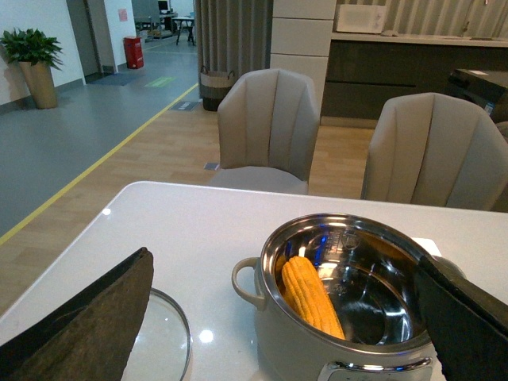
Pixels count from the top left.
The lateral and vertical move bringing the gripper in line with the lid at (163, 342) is 0.138 m left and 0.337 m down.
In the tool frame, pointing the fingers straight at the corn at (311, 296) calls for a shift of 0.064 m right and 0.239 m down.
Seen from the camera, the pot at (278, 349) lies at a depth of 0.374 m.
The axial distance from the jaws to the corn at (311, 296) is 0.203 m.
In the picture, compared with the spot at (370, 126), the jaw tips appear lower.
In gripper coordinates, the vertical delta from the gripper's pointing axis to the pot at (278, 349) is 0.276 m down.
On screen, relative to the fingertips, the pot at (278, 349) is lower.
